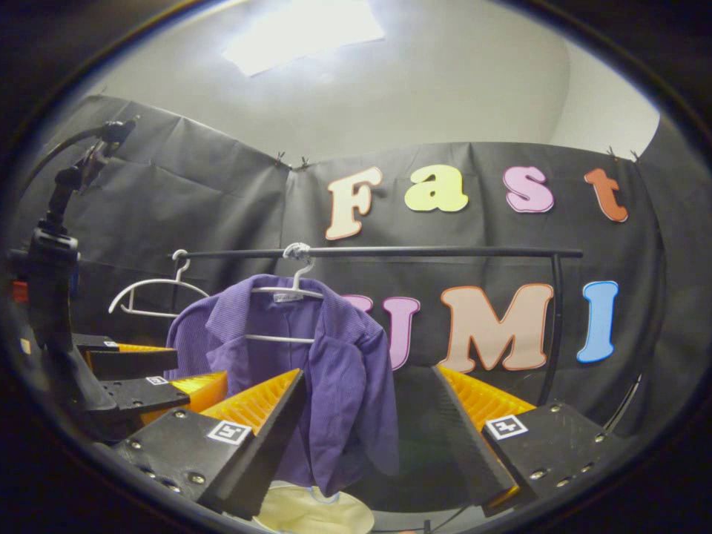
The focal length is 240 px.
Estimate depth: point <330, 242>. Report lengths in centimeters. 91.2 centimeters
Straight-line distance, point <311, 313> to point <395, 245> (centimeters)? 50.1 centimeters
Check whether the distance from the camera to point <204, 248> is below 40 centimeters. no
